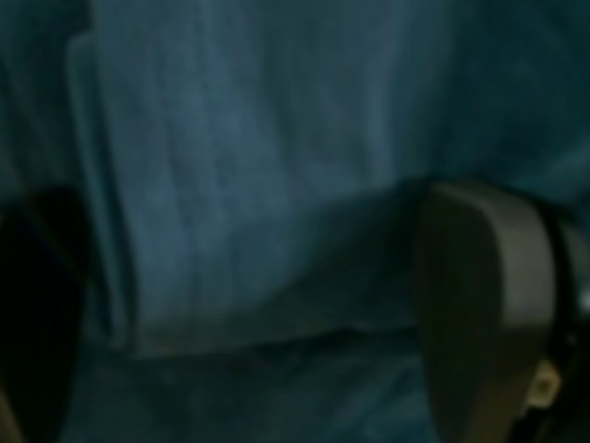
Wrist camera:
### Checking: how far is pixel (327, 47) from my camera right now?
Roughly 9.3 centimeters.

### Quick one: depth of pixel (215, 41)?
Roughly 9.1 centimeters.

### Tell me the distance from the viewpoint to pixel (203, 234).
Roughly 9.4 centimeters.

